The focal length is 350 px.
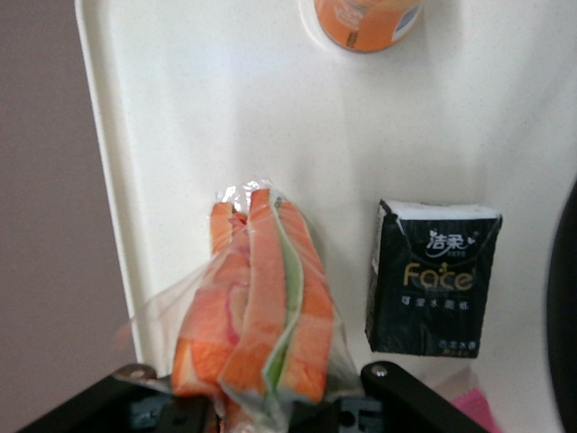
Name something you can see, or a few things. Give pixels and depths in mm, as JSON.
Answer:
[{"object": "sandwich", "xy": [262, 308], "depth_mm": 113}, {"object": "black carton", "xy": [433, 280], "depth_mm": 157}, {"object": "cream-beige tray", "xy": [181, 118], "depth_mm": 179}, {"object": "orange-lidded cup", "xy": [365, 22], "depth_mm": 138}]

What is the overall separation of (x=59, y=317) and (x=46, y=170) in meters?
0.086

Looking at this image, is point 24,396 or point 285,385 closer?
point 285,385

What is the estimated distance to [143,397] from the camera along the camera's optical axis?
113mm

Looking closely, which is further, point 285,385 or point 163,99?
point 163,99

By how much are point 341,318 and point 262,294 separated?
8.9cm

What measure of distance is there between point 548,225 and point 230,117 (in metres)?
0.174

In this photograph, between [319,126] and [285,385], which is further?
[319,126]

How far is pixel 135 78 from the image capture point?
17.6 centimetres

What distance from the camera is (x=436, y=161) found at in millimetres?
176

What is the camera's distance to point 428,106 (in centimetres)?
17.2

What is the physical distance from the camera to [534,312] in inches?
7.34

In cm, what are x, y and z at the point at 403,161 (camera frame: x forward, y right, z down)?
(17.7, 5.7, -2.8)

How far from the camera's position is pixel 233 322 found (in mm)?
110

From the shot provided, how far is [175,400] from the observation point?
3.84 inches

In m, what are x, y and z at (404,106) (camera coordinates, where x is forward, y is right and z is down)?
(0.173, 0.056, -0.055)

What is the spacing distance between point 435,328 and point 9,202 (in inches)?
9.28

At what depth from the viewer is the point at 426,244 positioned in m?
0.155
